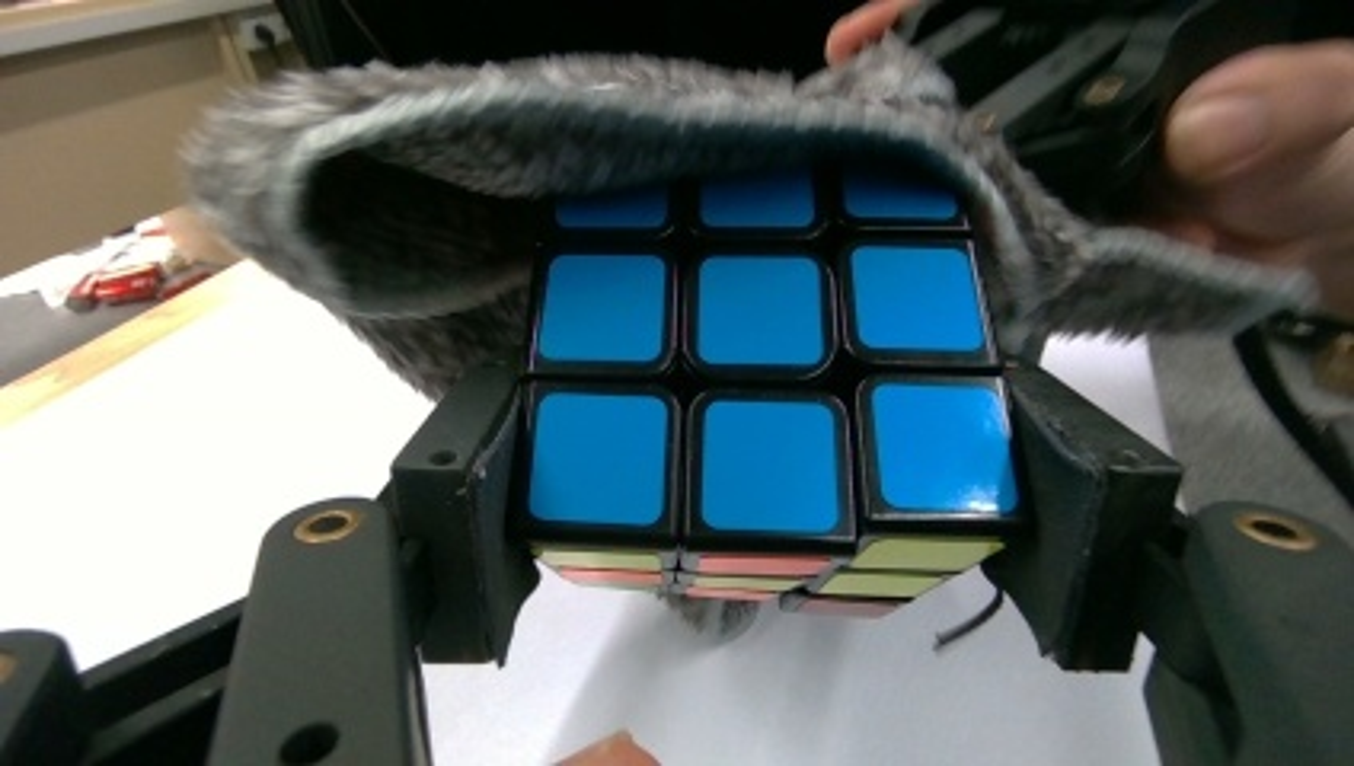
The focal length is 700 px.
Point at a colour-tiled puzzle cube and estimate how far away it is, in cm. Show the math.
Pixel: (768, 454)
Opposite edges: (529, 365), (1007, 402)
Span in the image = √((1007 − 529)² + (402 − 365)²) = 479 px
Physical span ≈ 6.0 cm
Depth = focal length × physical span / span in the image = 700 × 6.0 / 479 = 8.8 cm
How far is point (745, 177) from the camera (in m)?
0.100
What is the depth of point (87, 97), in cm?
148.3
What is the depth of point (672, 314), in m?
0.092
